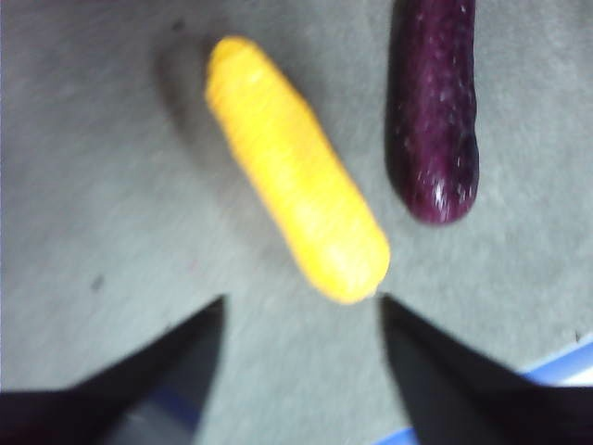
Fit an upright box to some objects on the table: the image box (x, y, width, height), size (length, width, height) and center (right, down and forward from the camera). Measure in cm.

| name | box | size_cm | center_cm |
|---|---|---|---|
| yellow zucchini | [206, 36, 184, 268] | [12.9, 4.0, 3.9] | [-0.2, -2.2, 20.1] |

